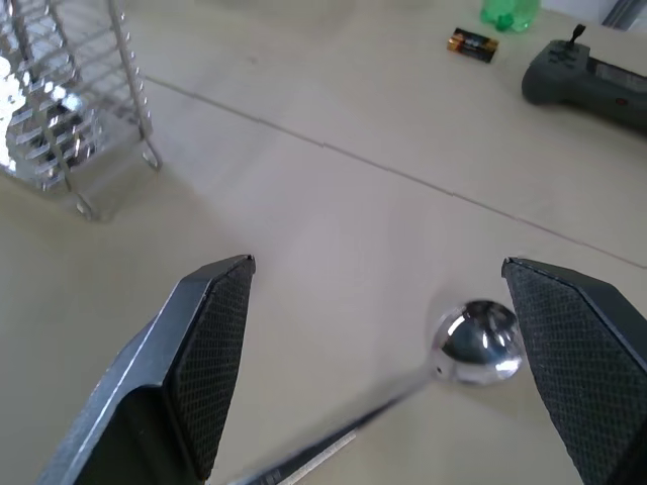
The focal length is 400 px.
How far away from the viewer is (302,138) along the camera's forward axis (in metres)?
0.319

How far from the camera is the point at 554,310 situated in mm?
80

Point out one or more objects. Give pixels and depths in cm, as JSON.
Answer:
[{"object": "spoon bowl", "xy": [478, 338], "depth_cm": 22.4}]

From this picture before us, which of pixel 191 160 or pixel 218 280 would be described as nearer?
pixel 218 280

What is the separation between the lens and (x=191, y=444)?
6.2cm

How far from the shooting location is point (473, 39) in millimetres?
429

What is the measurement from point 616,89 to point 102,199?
444 millimetres

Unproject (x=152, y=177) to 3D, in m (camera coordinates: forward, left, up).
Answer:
(0.270, 0.113, 0.044)

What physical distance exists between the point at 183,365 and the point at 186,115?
291mm

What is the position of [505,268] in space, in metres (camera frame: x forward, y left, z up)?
(0.104, -0.049, -0.007)

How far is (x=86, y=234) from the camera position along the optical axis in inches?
9.26

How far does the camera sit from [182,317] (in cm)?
6.7

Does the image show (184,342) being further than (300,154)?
No

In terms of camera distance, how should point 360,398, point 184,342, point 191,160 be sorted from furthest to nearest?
1. point 191,160
2. point 360,398
3. point 184,342

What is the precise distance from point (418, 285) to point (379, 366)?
0.060m

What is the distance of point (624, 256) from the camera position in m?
0.292

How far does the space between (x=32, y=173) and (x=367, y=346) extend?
0.724 feet

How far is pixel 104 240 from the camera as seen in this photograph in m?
0.235
